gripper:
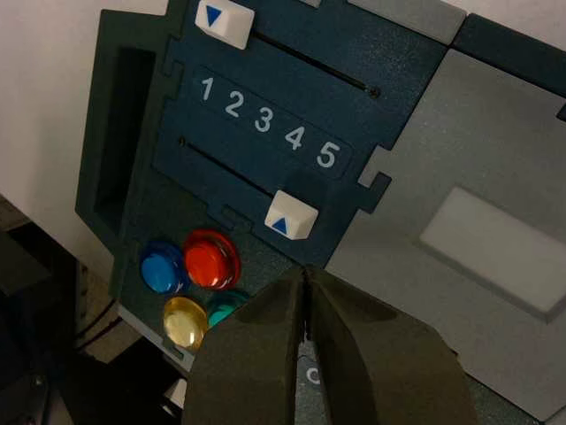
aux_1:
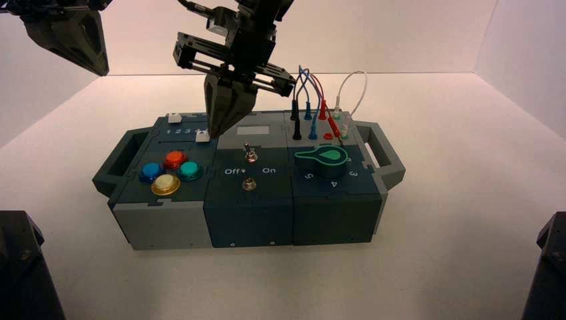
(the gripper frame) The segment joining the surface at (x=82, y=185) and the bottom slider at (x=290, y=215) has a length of 6 in.
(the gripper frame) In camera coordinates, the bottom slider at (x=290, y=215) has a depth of 6 in.
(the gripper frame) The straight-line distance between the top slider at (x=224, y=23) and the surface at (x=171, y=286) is 5 in.
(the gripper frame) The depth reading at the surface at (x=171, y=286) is 8 in.
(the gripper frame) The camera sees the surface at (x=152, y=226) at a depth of 8 in.
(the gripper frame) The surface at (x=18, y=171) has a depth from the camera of 15 in.
